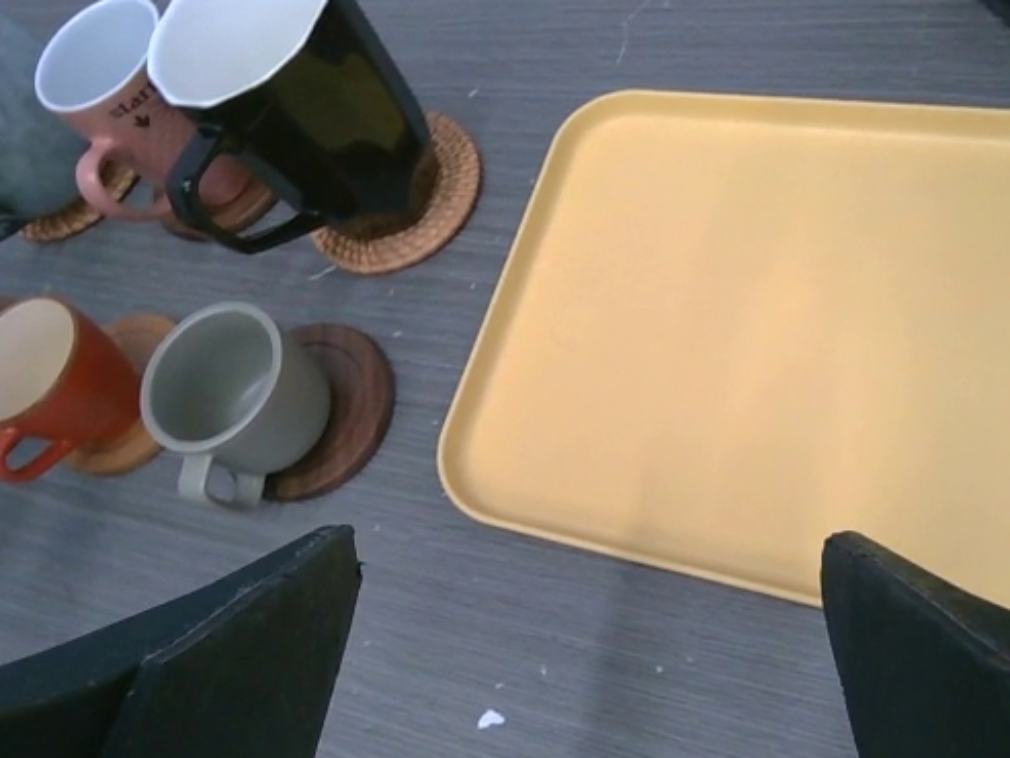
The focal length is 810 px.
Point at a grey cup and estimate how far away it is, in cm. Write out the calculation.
Position in the image: (15, 152)
Edge pixels: (19, 27), (19, 228)
Size in the image = 228 − 27 = 201 px
Real size ≈ 10.3 cm
Depth = focal length × real size ÷ size in the image = 810 × 10.3 ÷ 201 = 41.5 cm
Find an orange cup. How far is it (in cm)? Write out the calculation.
Position in the image: (46, 377)
Edge pixels: (6, 308), (75, 450)
Size in the image = √((75 − 6)² + (450 − 308)²) = 158 px
Real size ≈ 7.2 cm
Depth = focal length × real size ÷ size in the image = 810 × 7.2 ÷ 158 = 36.9 cm
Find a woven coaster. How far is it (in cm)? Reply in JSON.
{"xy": [355, 367], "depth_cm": 37.6}
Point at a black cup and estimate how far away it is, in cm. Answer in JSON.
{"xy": [265, 46], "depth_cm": 29.7}
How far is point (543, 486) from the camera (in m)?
0.333
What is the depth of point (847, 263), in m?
0.336
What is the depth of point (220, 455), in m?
0.321
